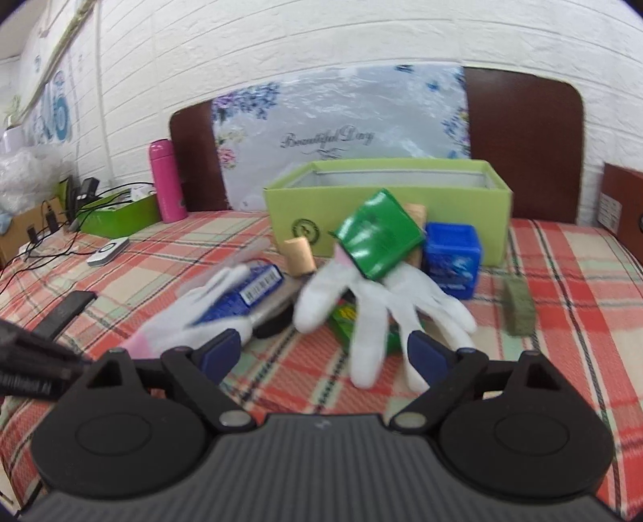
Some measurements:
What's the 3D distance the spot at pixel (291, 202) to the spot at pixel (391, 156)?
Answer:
218 mm
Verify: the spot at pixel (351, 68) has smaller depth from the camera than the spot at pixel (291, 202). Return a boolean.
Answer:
False
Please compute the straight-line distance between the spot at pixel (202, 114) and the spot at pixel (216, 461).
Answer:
675 mm
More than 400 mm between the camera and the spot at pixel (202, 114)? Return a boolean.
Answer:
True
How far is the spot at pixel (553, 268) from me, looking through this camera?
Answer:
274 mm
